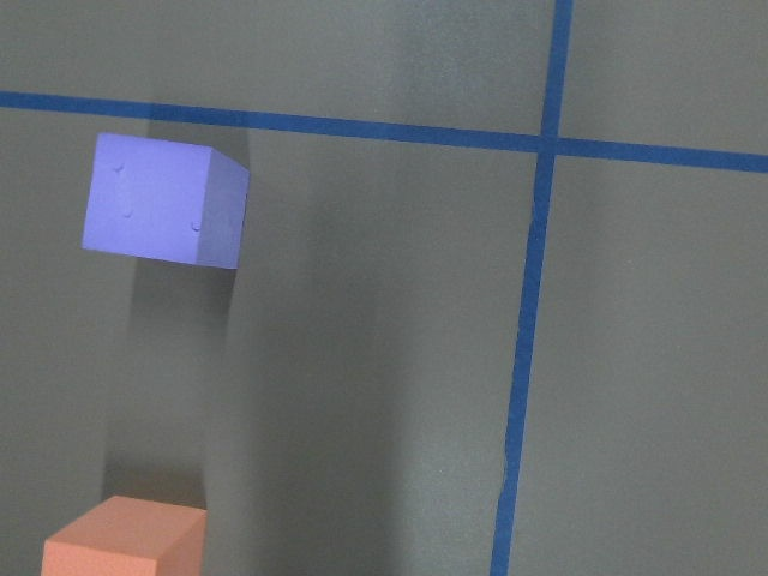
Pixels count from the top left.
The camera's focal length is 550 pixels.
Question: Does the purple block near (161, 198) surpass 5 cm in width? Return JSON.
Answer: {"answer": true}

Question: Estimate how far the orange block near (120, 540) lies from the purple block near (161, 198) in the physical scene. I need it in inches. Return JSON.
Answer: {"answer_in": 6.9}

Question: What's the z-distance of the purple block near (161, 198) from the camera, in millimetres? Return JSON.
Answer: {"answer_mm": 276}

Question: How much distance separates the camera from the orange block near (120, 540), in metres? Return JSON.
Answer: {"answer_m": 0.283}

